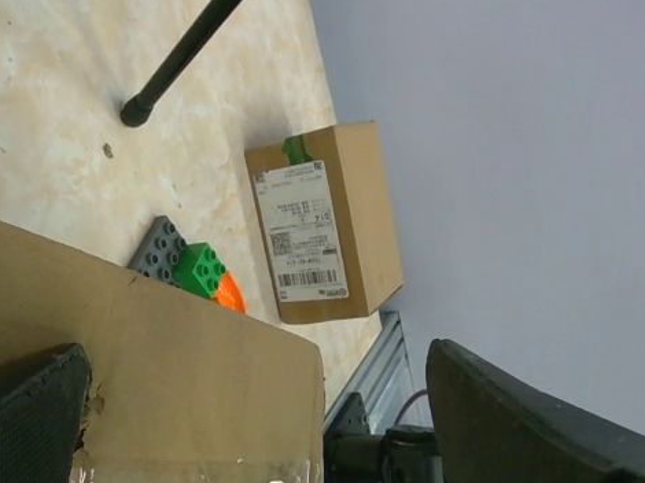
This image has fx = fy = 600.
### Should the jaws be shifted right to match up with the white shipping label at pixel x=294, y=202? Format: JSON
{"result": true}

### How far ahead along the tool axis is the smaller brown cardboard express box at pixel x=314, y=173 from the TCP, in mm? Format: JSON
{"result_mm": 343}

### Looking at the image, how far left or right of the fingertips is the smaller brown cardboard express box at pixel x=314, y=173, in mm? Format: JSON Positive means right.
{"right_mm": 51}

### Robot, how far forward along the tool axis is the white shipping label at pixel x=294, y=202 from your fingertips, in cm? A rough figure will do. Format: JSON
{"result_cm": 33}

